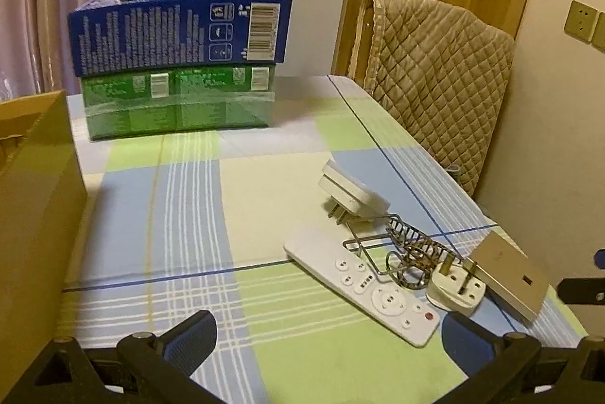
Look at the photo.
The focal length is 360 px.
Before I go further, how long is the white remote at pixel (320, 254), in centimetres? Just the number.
14.9

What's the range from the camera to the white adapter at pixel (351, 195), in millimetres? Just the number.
339

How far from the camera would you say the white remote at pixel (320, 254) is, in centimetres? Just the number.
31.3

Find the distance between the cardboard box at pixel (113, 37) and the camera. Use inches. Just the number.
13.2

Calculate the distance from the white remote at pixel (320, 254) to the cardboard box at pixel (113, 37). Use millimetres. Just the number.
355

